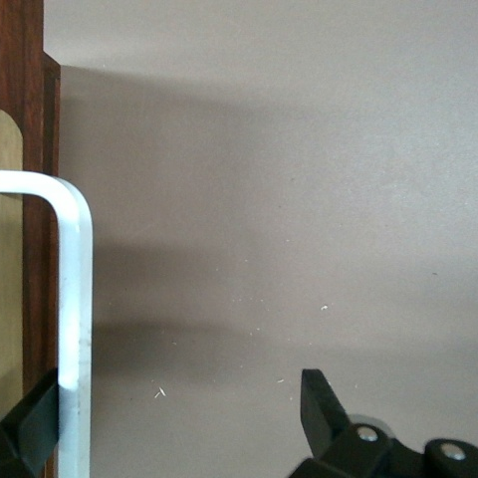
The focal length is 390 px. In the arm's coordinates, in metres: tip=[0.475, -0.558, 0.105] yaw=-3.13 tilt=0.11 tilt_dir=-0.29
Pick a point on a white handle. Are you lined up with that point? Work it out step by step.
White handle: pixel (70, 204)
Going straight down, the gripper lands at: (214, 320)
Offset right in the picture ≈ -0.030 m
Offset up in the picture ≈ 0.077 m
Picture right, in the arm's axes = (cos(yaw), sin(yaw)) = (cos(-3.13), sin(-3.13)) = (-1.000, -0.012)
Picture up, in the arm's axes = (-sin(yaw), cos(yaw)) = (0.012, -1.000)
Move = offset right × picture right + offset up × picture up = -0.030 × (-1.000, -0.012) + 0.077 × (0.012, -1.000) = (0.031, -0.077) m
New position = tip + move = (0.475, -0.558) + (0.031, -0.077) = (0.506, -0.635) m
Distance to move = √(0.031² + (-0.077)²) = 0.083 m
Lined up (within 0.02 m)? 0.083 ≥ 0.02, so no
